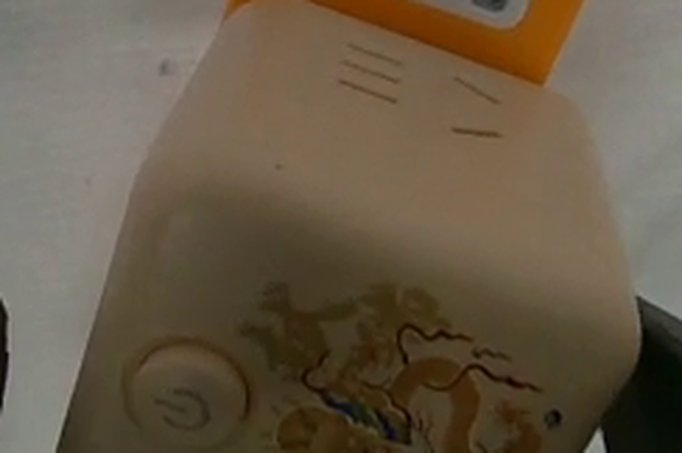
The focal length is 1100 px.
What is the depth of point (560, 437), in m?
0.119
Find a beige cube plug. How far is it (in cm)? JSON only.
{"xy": [361, 348], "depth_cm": 11.6}
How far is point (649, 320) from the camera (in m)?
0.129
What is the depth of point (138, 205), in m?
0.117
